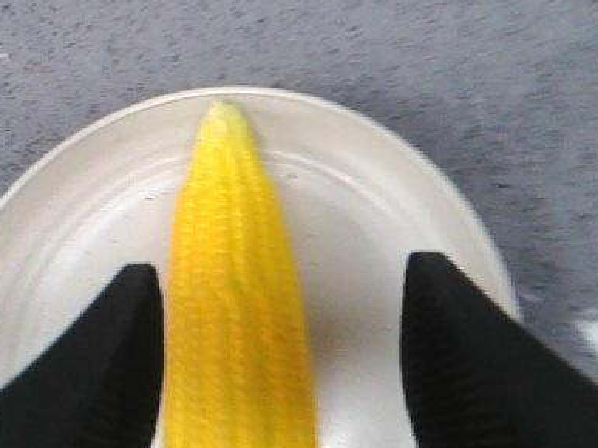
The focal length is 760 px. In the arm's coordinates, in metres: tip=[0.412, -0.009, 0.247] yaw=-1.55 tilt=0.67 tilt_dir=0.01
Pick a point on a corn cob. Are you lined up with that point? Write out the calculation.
Corn cob: pixel (241, 447)
Where the gripper would land, going straight down: (267, 328)
Error right in the image ≈ -0.007 m
Error up in the image ≈ -0.033 m
Image right, in the arm's axes = (cos(yaw), sin(yaw)) = (cos(-1.55), sin(-1.55)) = (0.021, -1.000)
Image up, in the arm's axes = (-sin(yaw), cos(yaw)) = (1.000, 0.021)
Move = error right · image right + error up · image up = -0.007 · (0.021, -1.000) + (-0.033) · (1.000, 0.021) = (-0.033, 0.006) m
Goal = tip + move = (0.412, -0.009) + (-0.033, 0.006) = (0.379, -0.003) m
Length of the move = √((-0.033)² + 0.006²) = 0.034 m
Lined up (within 0.02 m)? 0.034 ≥ 0.02, so no
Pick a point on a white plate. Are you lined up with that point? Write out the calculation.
White plate: pixel (365, 200)
Where the gripper would land, going straight down: (267, 328)
Error right in the image ≈ 0.037 m
Error up in the image ≈ 0.047 m
Image right, in the arm's axes = (cos(yaw), sin(yaw)) = (cos(-1.55), sin(-1.55)) = (0.021, -1.000)
Image up, in the arm's axes = (-sin(yaw), cos(yaw)) = (1.000, 0.021)
Move = error right · image right + error up · image up = 0.037 · (0.021, -1.000) + 0.047 · (1.000, 0.021) = (0.048, -0.036) m
Goal = tip + move = (0.412, -0.009) + (0.048, -0.036) = (0.460, -0.045) m
Length of the move = √(0.048² + (-0.036)²) = 0.060 m
Lined up (within 0.02 m)? 0.060 ≥ 0.02, so no
